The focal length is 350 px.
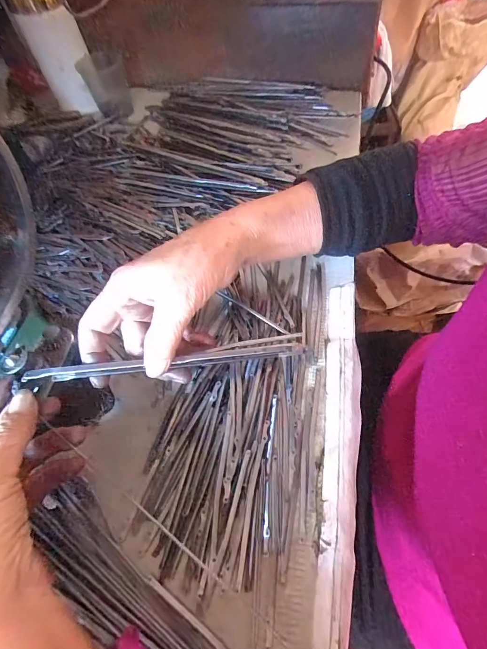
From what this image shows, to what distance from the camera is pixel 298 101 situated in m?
0.466

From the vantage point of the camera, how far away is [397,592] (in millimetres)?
310

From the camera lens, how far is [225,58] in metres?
0.503

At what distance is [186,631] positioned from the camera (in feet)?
0.645

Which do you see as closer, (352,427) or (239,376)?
(352,427)

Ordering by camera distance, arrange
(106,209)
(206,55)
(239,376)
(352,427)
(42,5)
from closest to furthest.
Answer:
(352,427) < (239,376) < (106,209) < (42,5) < (206,55)

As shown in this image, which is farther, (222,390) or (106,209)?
(106,209)

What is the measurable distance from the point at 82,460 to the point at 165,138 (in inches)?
15.18

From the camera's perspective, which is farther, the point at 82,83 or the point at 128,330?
the point at 82,83

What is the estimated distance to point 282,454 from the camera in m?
0.239

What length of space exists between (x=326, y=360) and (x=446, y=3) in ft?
6.507

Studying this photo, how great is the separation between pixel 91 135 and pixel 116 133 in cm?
3.2

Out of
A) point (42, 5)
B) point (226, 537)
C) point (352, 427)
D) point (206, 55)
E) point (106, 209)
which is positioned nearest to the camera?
point (226, 537)

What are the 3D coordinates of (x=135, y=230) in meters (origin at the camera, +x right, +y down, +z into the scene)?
(-0.108, -0.095, 0.359)

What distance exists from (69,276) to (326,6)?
477mm

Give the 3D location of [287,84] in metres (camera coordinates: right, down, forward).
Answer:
(0.064, -0.345, 0.491)

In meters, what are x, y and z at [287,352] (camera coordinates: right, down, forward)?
(0.034, 0.021, 0.262)

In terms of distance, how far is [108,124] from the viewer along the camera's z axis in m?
0.492

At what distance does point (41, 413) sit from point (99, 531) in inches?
3.34

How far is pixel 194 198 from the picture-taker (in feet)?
1.216

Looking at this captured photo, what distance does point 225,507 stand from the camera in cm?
22.5

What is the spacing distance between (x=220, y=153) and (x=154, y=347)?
28.6 cm

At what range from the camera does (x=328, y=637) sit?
19.0cm
